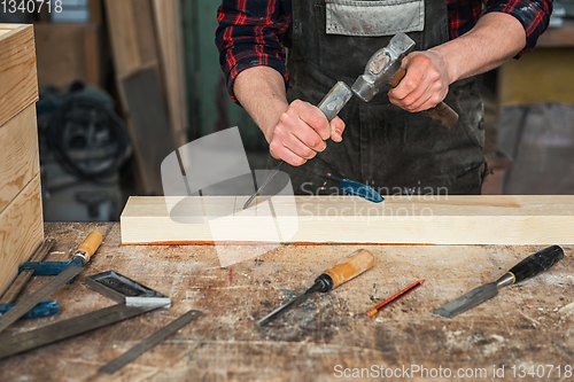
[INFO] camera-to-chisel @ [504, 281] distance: 4.2 feet
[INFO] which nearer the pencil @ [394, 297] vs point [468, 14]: The pencil @ [394, 297]
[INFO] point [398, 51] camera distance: 4.2 feet
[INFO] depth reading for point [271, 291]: 4.2 feet
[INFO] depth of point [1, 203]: 4.1 feet
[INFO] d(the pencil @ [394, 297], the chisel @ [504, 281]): 0.6 feet
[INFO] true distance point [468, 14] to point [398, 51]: 1.5 feet
